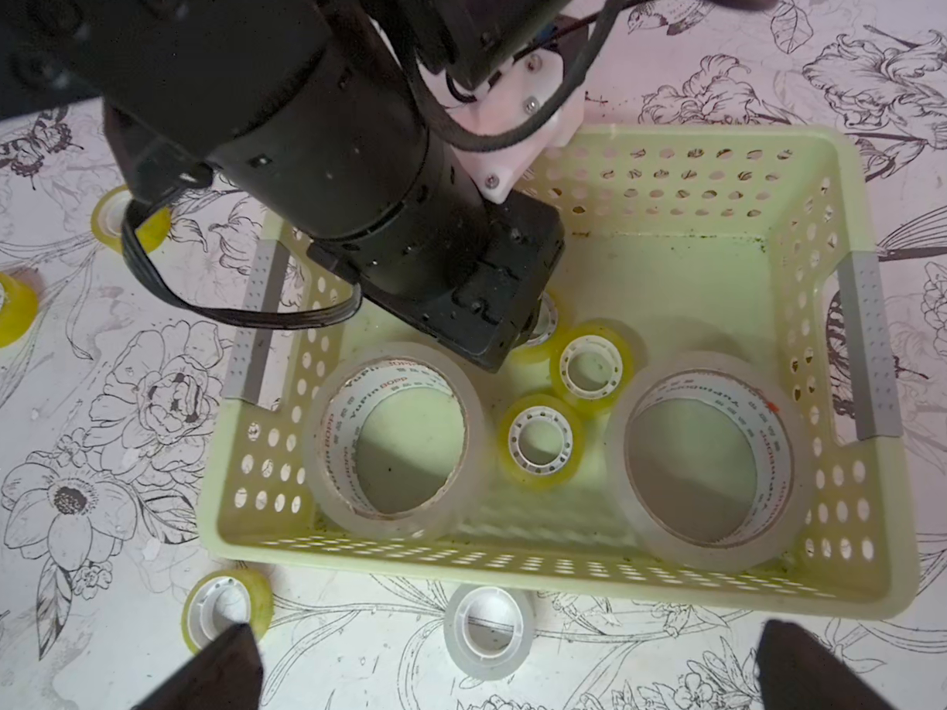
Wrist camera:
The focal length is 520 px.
<question>to reach the big whitish roll at (401, 366) do the jaws go right?</question>
<answer>no</answer>
<question>Still short of the loose yellow roll at (227, 606) after the jaws advance 400 mm straight ahead?</question>
<answer>no</answer>
<question>Tool tip moves 100 mm along its heading. Still short of the big whitish roll at (401, 366) afterwards?</question>
<answer>yes</answer>
<question>How far to the side of the end effector does the loose yellow roll at (227, 606) lie, in millimetres?</question>
<answer>left 164</answer>
